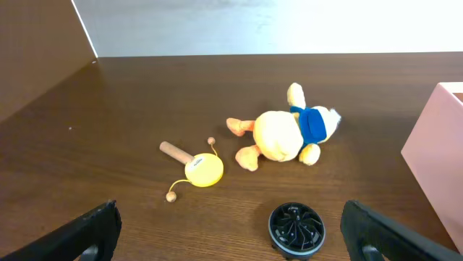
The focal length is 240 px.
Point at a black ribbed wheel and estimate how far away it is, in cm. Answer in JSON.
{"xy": [296, 227], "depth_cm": 21.8}
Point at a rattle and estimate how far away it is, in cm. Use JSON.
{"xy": [203, 165], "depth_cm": 30.8}
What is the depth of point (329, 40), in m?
0.55
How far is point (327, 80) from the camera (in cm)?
47.1
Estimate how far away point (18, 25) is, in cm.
48.6
